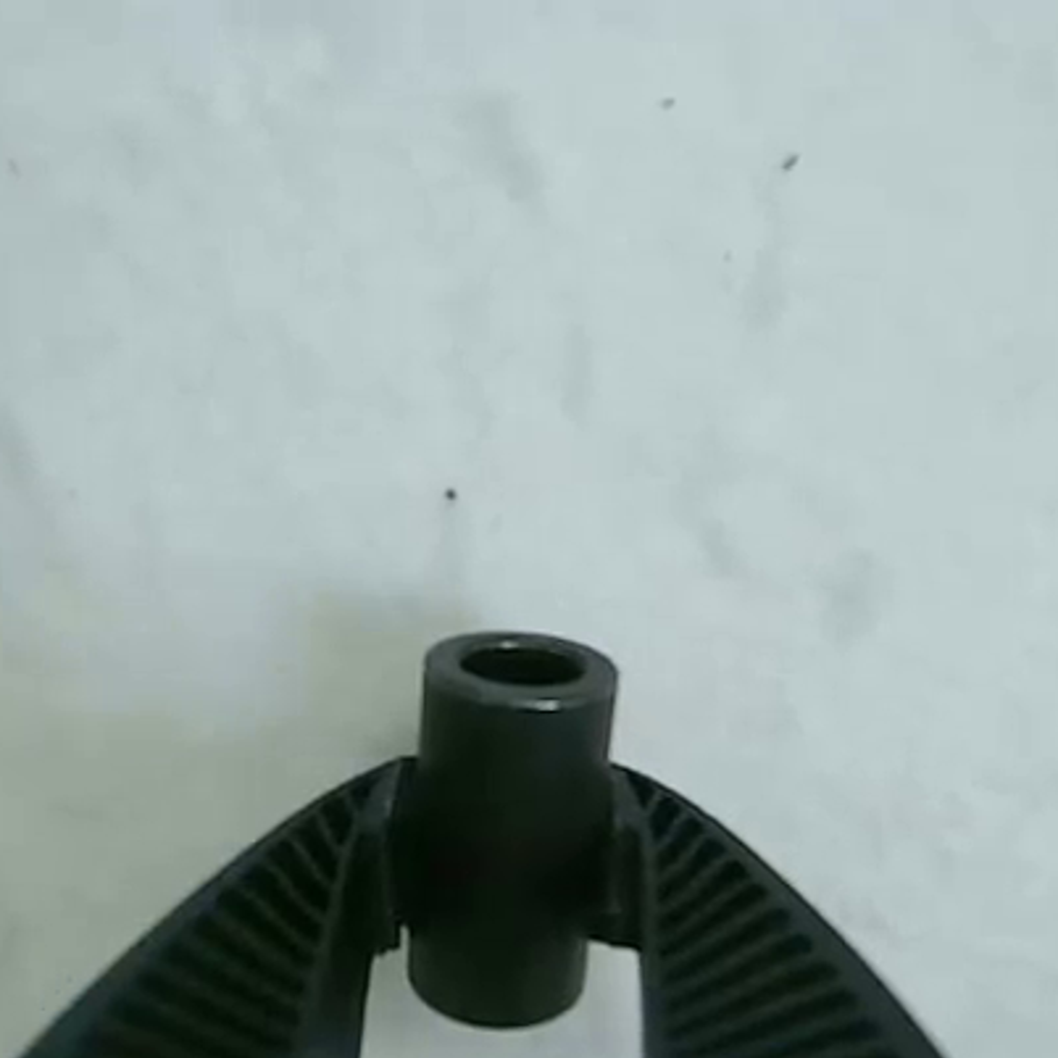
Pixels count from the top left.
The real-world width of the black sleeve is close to 0.02 m.
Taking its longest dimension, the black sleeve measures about 0.04 m.
